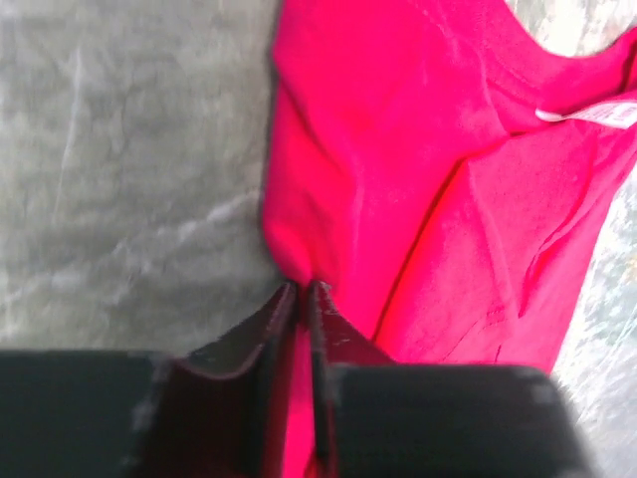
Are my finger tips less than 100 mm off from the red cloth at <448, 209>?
yep
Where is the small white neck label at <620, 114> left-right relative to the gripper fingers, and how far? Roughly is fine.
right 16 cm
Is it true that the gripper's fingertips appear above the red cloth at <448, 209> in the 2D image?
nope
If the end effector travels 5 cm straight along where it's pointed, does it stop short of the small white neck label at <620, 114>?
yep
